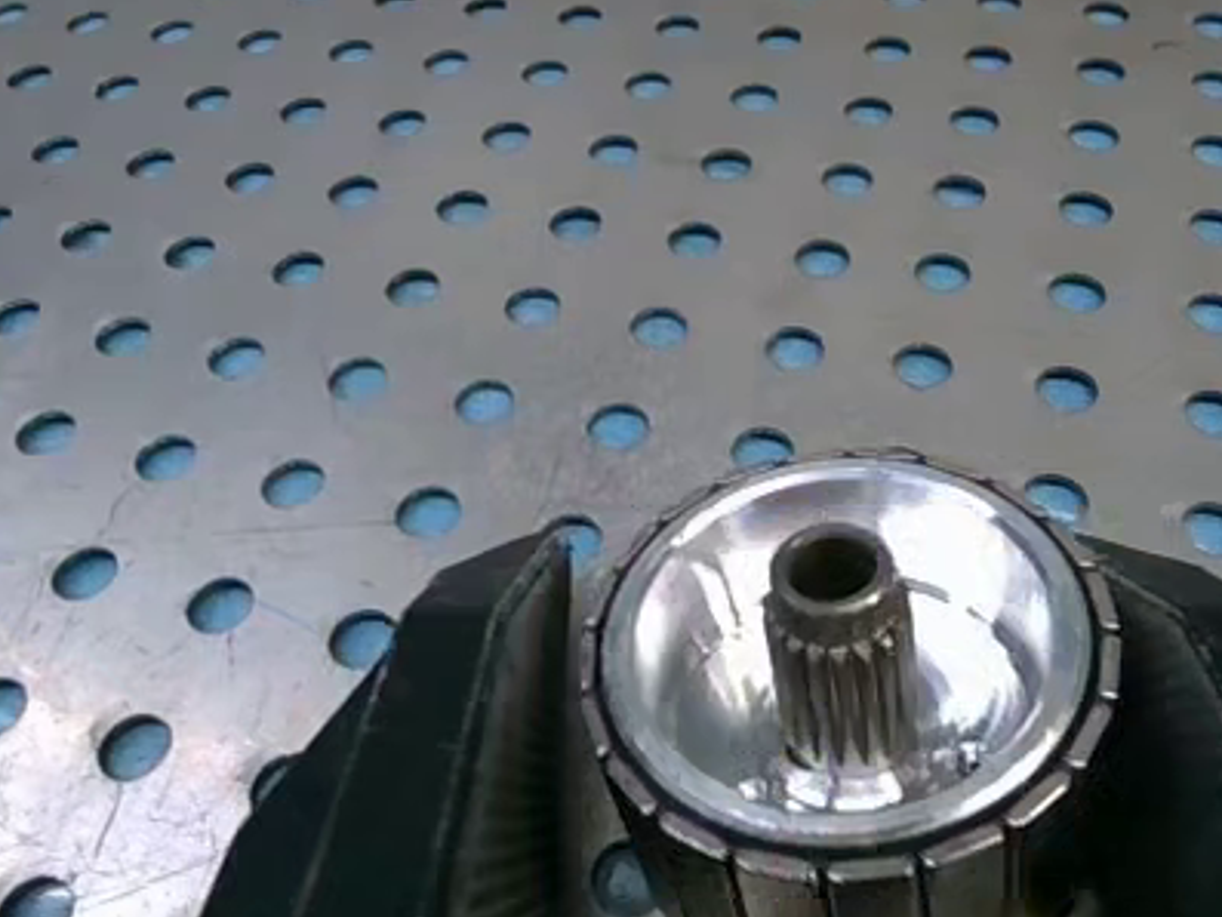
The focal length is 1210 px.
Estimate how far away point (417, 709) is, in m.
0.078
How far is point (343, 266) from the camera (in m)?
0.147
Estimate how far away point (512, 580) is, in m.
0.097
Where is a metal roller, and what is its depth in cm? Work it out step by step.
Position in the image: (854, 656)
Opposite edges: (583, 674), (1082, 784)
Size in pixels = sqrt((1082 - 583)^2 + (784 - 674)^2) = 511 px
Actual size ≈ 3.4 cm
Depth = focal length * actual size / size in pixels = 1210 * 3.4 / 511 = 8.1 cm
